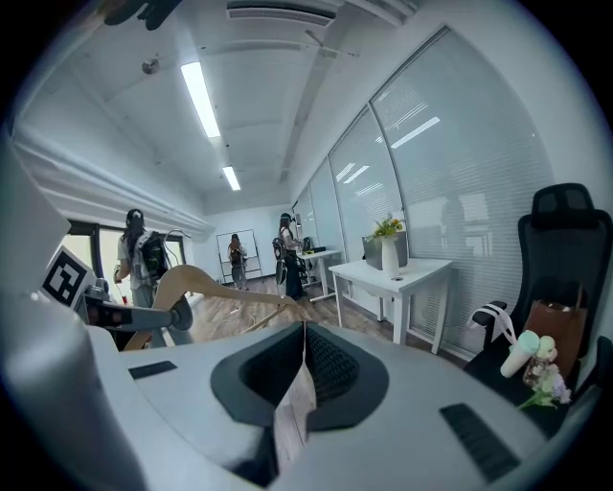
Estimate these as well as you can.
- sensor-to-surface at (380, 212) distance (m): 1.41
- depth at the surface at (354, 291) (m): 2.09
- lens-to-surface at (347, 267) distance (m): 1.24
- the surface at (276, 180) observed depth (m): 5.04
